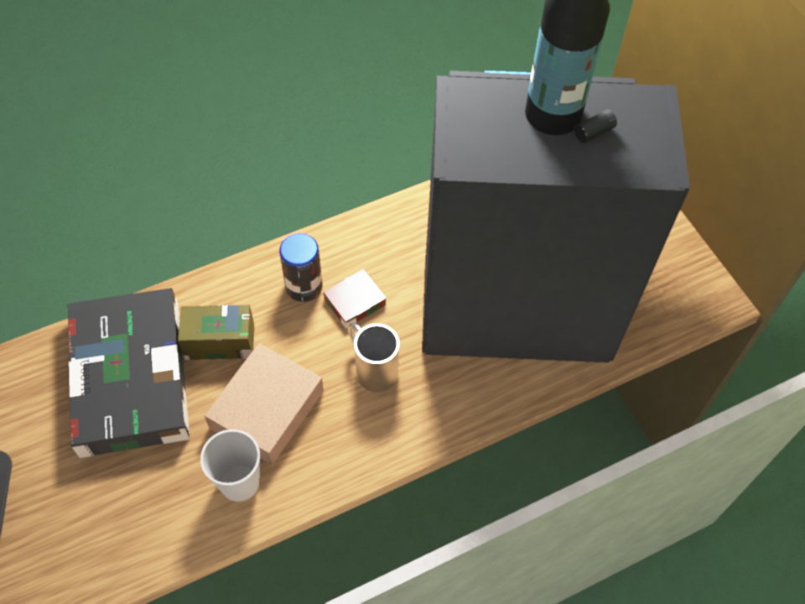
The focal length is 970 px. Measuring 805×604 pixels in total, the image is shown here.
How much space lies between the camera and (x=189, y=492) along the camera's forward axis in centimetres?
151.9

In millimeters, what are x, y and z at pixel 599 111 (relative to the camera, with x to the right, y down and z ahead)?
(261, -252, 1295)

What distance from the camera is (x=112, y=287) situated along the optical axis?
2.514 m

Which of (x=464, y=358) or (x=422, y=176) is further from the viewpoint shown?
(x=422, y=176)

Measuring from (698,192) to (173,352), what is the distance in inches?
37.49

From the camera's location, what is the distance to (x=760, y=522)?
222.5 centimetres

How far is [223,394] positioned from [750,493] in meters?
1.335

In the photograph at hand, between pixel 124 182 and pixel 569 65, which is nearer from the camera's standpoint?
pixel 569 65

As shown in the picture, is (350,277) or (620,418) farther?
(620,418)

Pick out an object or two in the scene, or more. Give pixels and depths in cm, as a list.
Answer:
- box [266, 401]: 154.4 cm

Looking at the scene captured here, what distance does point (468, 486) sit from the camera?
2.257 m

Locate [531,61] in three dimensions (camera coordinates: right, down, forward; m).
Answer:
(0.388, -0.725, 2.939)

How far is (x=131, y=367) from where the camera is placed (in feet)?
5.142

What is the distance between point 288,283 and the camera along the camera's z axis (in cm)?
165.6

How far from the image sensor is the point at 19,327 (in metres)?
2.450

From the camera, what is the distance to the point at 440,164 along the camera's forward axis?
4.087 feet

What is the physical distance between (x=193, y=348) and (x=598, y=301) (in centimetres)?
65.7

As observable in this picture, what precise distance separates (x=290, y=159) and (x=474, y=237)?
1.486 m
